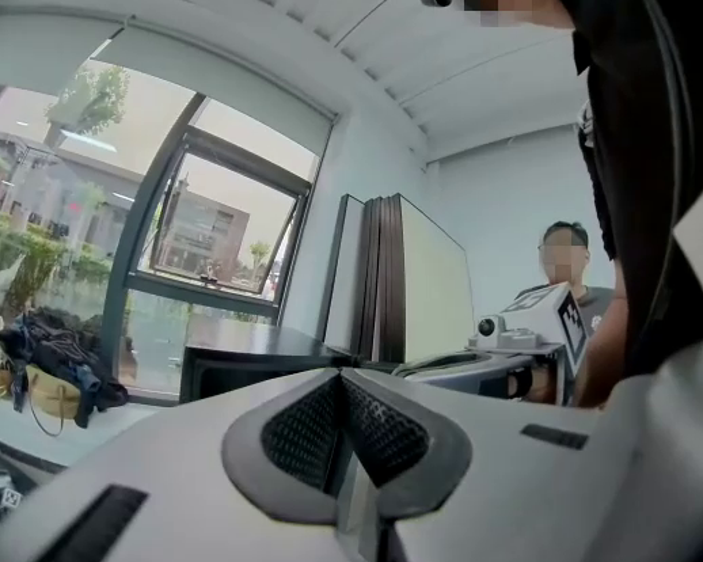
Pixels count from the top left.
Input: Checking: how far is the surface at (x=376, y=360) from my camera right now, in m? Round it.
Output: 0.84 metres
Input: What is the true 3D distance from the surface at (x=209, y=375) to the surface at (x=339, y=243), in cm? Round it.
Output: 86 centimetres
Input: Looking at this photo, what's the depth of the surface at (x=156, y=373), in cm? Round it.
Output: 80 centimetres
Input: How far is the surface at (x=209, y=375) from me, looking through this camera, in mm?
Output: 308 millimetres
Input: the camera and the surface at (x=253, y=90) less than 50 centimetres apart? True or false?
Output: false
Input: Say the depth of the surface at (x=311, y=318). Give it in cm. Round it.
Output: 102 centimetres
